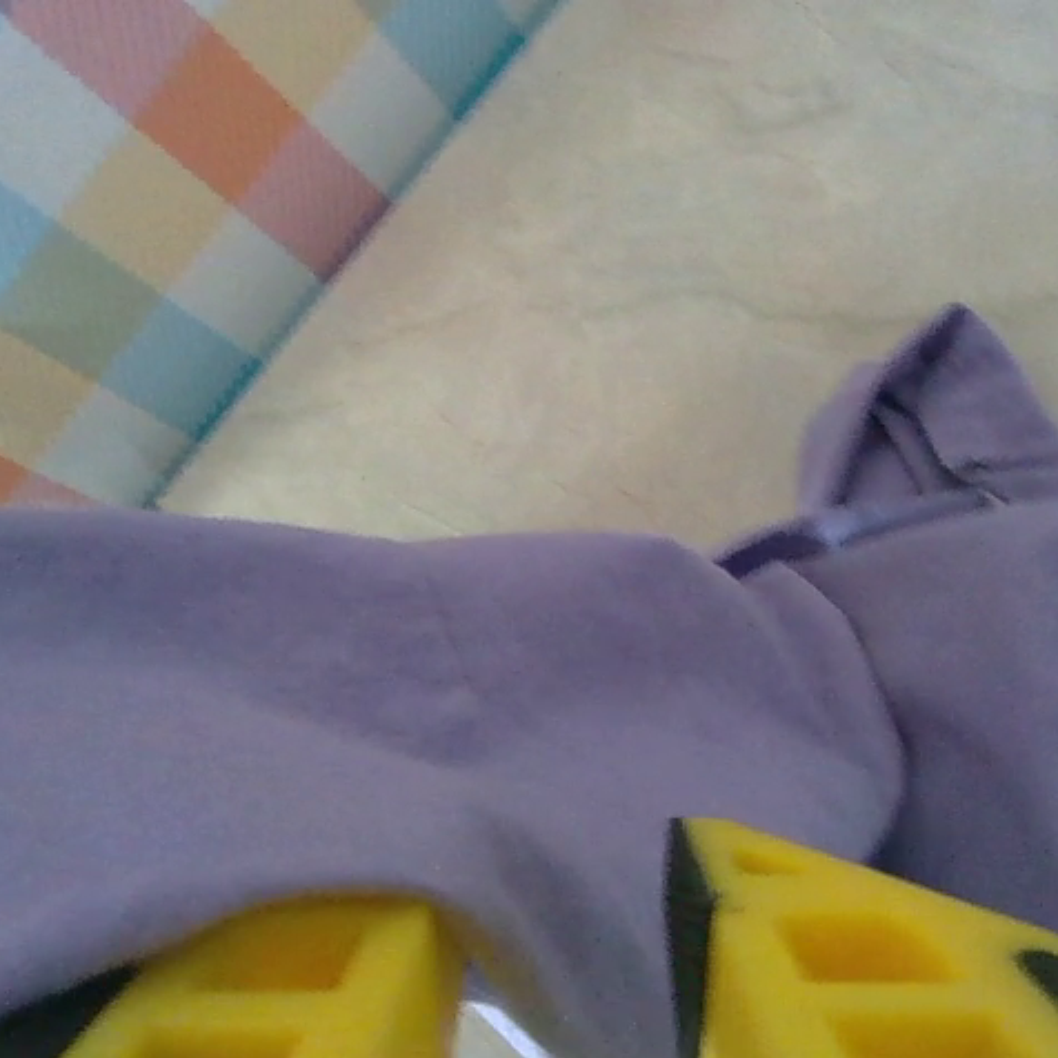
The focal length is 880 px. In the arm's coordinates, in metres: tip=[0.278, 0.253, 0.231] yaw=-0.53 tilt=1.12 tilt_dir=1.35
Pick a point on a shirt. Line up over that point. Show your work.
Shirt: at (301, 667)
Where the gripper would land: (568, 865)
Error right in the picture: about -0.031 m
Error up in the picture: about 0.026 m
Picture right, in the arm's axes = (cos(yaw), sin(yaw)) = (cos(-0.53), sin(-0.53)) = (0.863, -0.506)
Picture up, in the arm's axes = (-sin(yaw), cos(yaw)) = (0.506, 0.863)
Move = error right * picture right + error up * picture up = -0.031 * (0.863, -0.506) + 0.026 * (0.506, 0.863) = (-0.014, 0.038) m
Goal = tip + move = (0.278, 0.253) + (-0.014, 0.038) = (0.264, 0.291) m
Length of the move = sqrt((-0.014)^2 + 0.038^2) = 0.040 m
Lined up before the move (within 0.02 m)? 0.040 >= 0.02, so no
